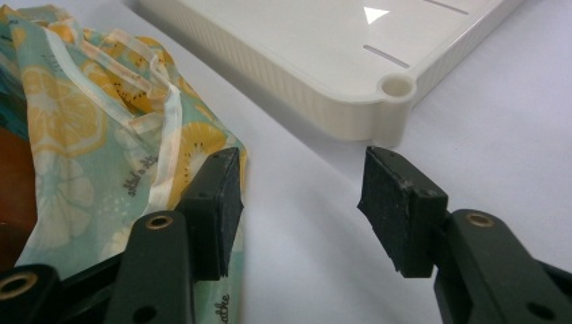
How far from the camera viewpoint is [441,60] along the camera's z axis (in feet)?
0.471

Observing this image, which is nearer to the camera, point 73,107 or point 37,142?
point 37,142

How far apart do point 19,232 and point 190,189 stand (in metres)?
0.059

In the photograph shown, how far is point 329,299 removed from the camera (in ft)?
0.414

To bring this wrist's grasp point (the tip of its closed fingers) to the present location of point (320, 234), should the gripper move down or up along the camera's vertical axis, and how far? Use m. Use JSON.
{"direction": "down", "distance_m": 0.026}

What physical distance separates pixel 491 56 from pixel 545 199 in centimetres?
9.5

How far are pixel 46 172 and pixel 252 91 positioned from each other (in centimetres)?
12.9

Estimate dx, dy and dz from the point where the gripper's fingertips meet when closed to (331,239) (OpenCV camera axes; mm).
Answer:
(13, 28, 27)

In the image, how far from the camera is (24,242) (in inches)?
3.61

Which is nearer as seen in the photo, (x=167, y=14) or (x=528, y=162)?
(x=528, y=162)

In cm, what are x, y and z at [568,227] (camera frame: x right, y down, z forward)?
(11.9, 2.7, 12.2)

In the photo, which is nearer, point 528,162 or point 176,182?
point 176,182

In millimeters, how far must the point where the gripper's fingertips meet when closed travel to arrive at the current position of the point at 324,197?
42

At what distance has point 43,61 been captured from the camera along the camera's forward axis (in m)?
0.134

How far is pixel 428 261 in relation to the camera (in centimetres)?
8.1

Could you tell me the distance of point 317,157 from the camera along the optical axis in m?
0.165

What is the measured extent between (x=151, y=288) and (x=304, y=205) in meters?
0.105

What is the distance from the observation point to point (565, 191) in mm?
129

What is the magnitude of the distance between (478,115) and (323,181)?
0.303 feet

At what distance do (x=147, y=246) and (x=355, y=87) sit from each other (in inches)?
6.09

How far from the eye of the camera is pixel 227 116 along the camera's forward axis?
0.640 feet

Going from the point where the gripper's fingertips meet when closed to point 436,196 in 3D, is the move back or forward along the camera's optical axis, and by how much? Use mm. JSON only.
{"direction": "back", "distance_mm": 38}

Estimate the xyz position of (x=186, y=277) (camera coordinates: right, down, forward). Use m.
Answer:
(-0.018, 0.021, 0.055)

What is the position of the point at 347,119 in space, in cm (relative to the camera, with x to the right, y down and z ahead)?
(3.1, -2.2, 14.6)

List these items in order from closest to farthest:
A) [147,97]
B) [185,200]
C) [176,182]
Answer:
[185,200] < [176,182] < [147,97]

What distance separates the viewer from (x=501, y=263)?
0.187 ft

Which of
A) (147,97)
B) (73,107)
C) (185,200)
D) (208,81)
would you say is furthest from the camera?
(208,81)
